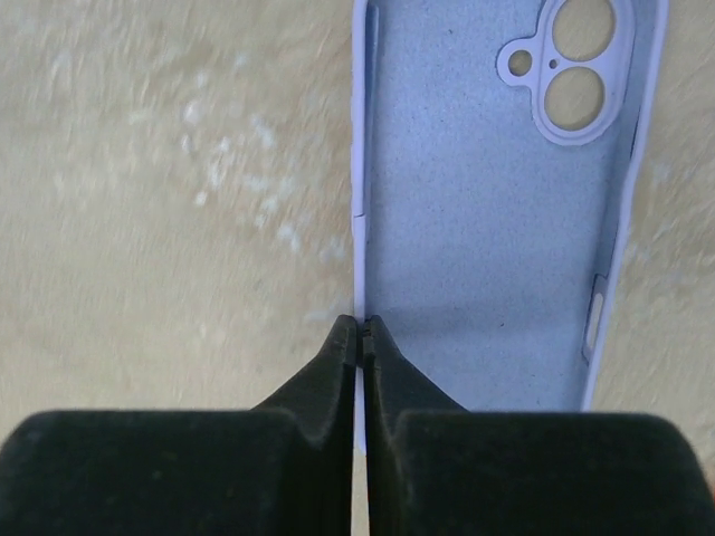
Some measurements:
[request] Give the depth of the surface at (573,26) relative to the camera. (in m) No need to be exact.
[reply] 0.13 m or so.
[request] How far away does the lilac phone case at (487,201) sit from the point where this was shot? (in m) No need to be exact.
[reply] It's about 0.14 m away.
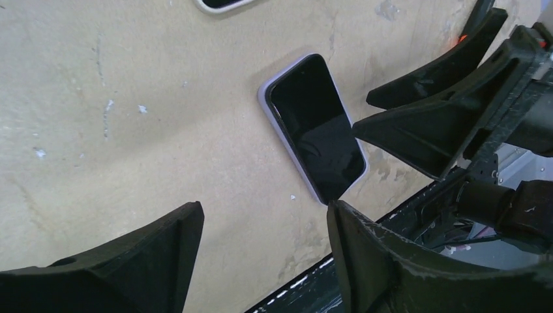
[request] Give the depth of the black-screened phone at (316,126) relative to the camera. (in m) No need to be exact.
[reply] 0.27 m or so.
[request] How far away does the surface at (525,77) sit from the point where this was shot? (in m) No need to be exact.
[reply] It's about 0.16 m away.
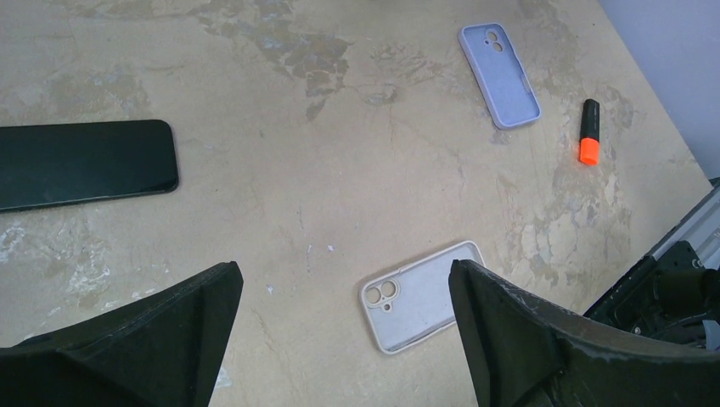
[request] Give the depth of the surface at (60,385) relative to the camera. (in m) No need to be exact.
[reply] 0.06 m or so.
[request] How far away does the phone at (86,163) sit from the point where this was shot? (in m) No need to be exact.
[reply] It's about 0.31 m away.
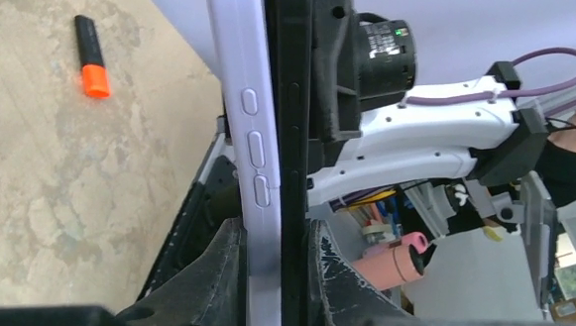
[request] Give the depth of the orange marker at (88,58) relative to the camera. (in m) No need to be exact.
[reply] 0.48 m or so.
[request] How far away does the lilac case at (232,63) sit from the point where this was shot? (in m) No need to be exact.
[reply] It's about 0.11 m away.
